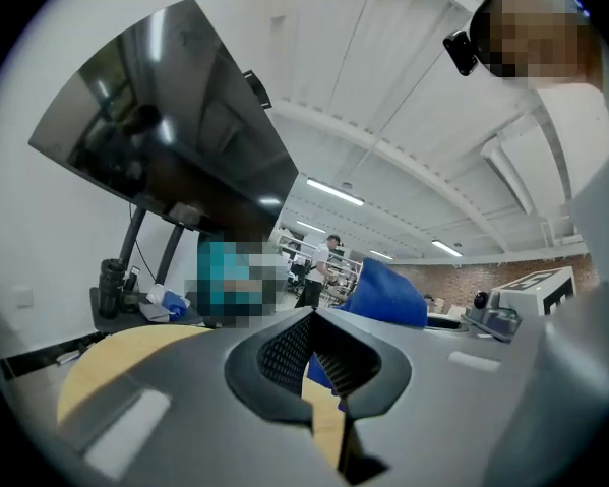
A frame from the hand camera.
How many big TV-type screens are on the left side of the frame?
There is one big screen on the left.

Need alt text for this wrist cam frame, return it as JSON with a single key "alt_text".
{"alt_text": "Fisheye view from a gripper in a white-ceilinged workspace, with a large dark screen on the left, a blue object in the middle and people nearby."}

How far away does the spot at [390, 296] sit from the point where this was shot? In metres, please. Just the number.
0.11

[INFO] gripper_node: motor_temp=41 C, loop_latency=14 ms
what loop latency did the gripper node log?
The logged loop latency is 14 ms.

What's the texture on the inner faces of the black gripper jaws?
The inner faces have a fine grid-like, textured pattern.

